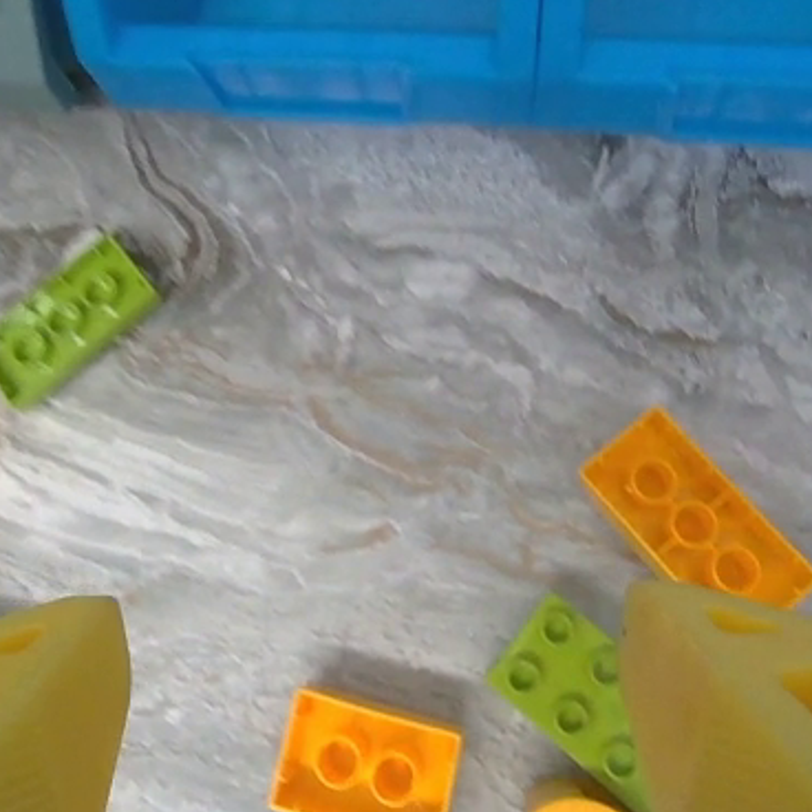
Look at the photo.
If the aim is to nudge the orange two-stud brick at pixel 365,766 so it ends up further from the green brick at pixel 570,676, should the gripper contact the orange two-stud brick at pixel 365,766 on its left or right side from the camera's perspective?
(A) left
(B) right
(B)
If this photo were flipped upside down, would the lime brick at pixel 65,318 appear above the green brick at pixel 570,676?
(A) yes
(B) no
(B)
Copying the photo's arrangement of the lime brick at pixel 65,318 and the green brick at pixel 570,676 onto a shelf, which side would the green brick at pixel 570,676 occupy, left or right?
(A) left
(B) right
(B)
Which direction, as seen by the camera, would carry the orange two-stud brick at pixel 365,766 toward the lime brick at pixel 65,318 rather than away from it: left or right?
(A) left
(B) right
(A)
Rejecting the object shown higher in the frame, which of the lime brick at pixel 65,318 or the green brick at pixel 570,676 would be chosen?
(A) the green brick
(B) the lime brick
(A)
